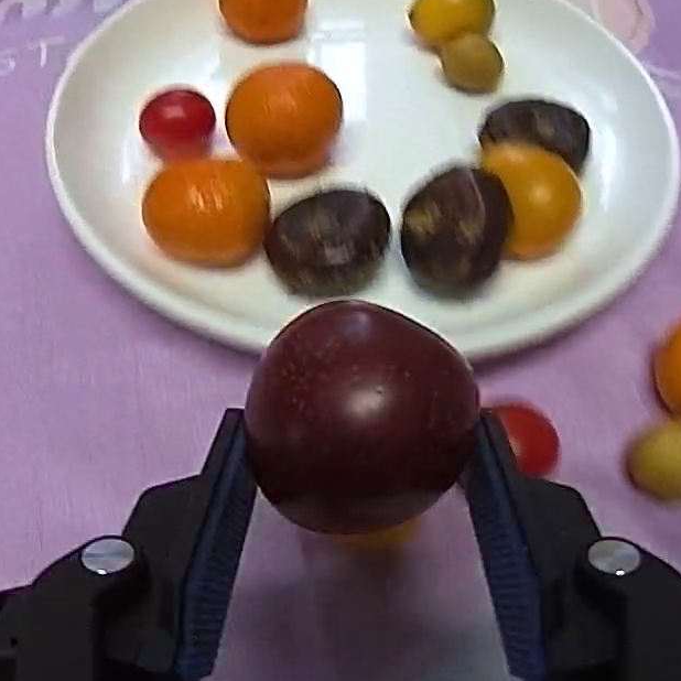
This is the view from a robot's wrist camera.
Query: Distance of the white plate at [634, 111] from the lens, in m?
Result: 0.276 m.
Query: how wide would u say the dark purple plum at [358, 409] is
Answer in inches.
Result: 1.5 in.
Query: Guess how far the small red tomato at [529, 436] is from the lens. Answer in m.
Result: 0.184 m.
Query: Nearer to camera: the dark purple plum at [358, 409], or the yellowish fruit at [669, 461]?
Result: The dark purple plum.
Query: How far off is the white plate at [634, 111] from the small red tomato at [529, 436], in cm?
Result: 16.5 cm.
